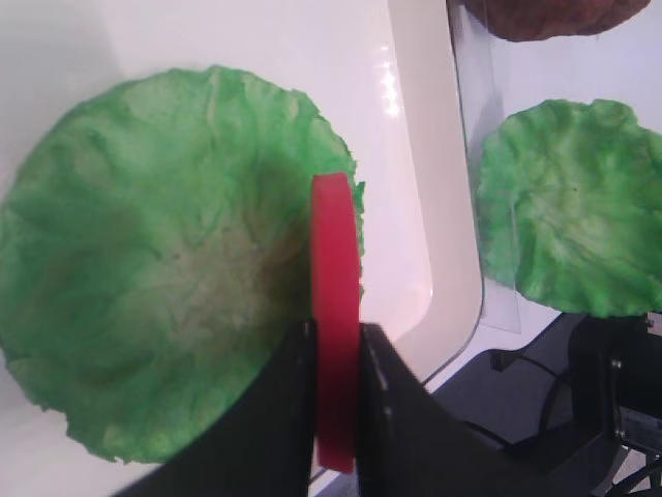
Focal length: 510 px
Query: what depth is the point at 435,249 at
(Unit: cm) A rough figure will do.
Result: Its depth is about 26 cm.
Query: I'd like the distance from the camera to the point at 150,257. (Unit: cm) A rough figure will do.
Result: Somewhere near 15 cm.
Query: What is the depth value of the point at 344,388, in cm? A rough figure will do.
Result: That's 10 cm.
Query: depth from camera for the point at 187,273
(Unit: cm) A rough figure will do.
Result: 15 cm.
